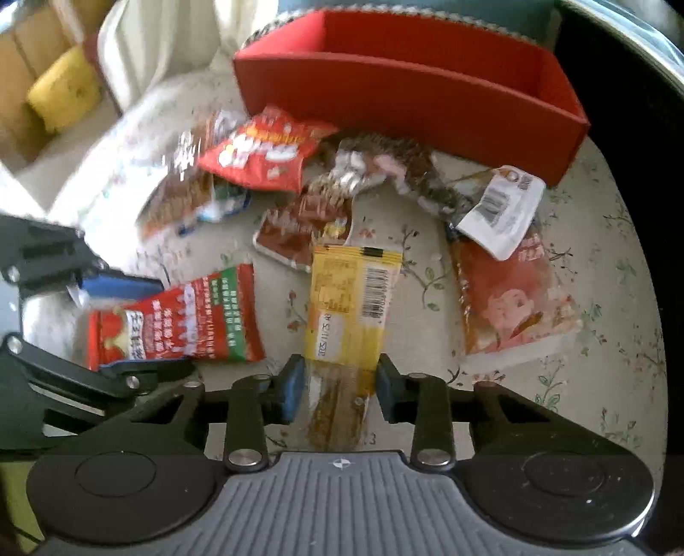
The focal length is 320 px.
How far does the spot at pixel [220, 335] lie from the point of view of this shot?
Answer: 6.7 inches
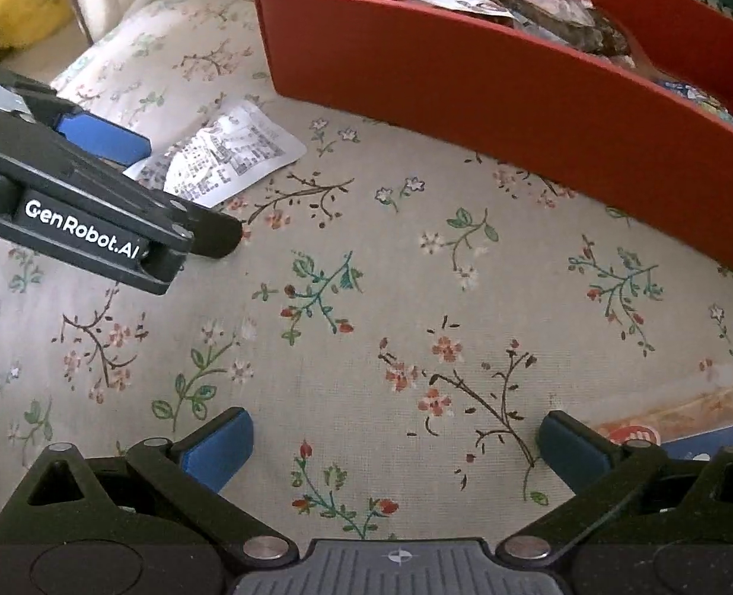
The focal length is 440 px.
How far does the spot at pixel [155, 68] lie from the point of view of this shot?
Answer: 10.3 inches
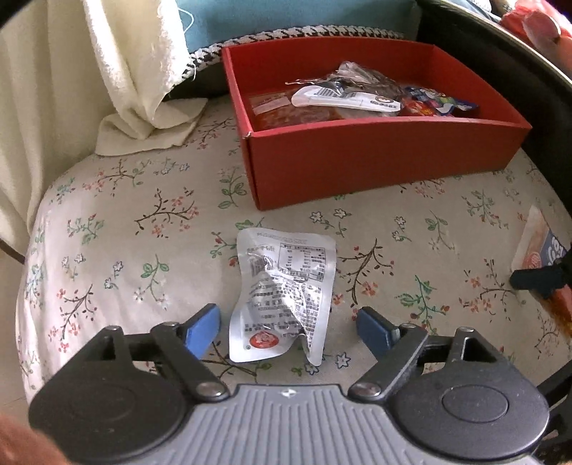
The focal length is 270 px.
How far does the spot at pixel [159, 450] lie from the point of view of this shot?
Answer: 1.5 inches
